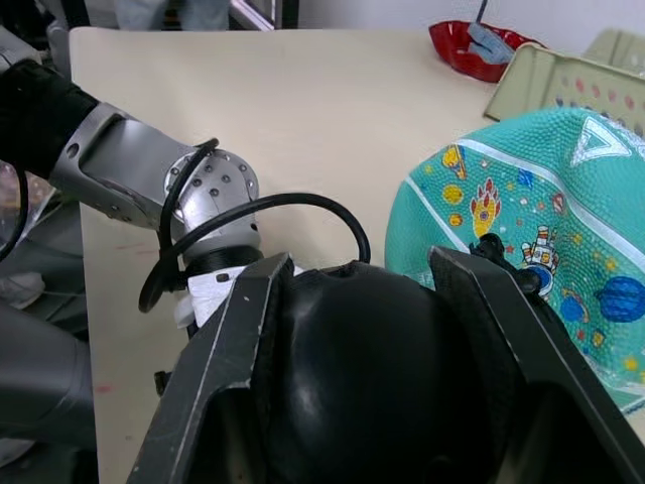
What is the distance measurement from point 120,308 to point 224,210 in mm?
112

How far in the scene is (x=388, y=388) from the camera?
0.07 metres

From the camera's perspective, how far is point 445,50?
2.242ft

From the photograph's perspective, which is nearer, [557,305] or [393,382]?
[393,382]

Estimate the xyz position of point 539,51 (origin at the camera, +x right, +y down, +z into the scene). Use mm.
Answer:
(255, -218, 460)

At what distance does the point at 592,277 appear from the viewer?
0.18 metres

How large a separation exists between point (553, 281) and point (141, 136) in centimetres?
24.7

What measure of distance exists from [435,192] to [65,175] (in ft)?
0.74

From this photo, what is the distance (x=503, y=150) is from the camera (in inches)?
9.20

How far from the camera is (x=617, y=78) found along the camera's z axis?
40.9 centimetres

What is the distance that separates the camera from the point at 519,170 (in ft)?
0.73

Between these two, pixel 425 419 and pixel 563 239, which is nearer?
pixel 425 419

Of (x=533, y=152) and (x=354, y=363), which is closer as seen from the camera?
(x=354, y=363)

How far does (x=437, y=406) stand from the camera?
0.07m

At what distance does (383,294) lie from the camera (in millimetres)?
80

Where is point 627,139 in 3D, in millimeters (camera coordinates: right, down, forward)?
(144, -46, 184)

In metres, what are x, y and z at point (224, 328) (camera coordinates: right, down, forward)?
(-0.018, 0.016, 0.068)

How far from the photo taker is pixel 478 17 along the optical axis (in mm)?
891

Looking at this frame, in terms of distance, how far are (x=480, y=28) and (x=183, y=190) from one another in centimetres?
73.8

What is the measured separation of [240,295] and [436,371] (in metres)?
0.04

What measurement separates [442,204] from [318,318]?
0.647 feet
